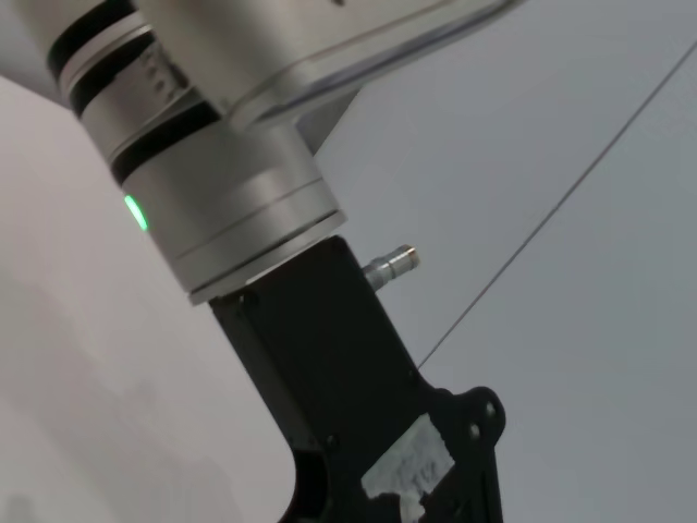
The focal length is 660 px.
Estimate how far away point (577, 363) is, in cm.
45.6
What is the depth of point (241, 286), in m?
0.155
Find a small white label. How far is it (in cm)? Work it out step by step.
Location: (417, 462)
Edge pixels: (390, 448), (433, 488)
Size in the image = √((433 − 390)² + (488 − 448)²) = 59 px
Actual size ≈ 1.5 cm
Depth = focal length × actual size / size in the image = 660 × 1.5 / 59 = 16.8 cm
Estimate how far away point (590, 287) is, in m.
0.461
